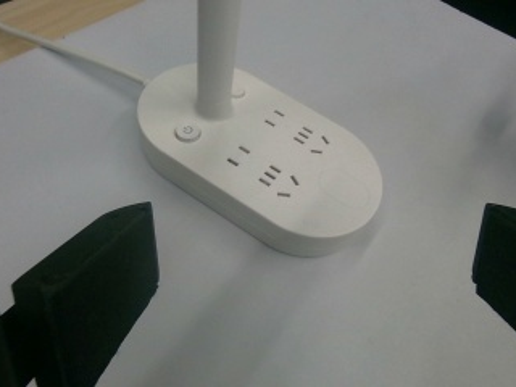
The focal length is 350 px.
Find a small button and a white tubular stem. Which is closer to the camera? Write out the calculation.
Small button: at (187, 133), depth ≈ 22.4 cm
White tubular stem: at (221, 21), depth ≈ 17.9 cm
Comparison: 17.9 < 22.4
Answer: white tubular stem
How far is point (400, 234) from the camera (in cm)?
25.2
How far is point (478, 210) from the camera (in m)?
0.279
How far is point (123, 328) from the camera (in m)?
0.075
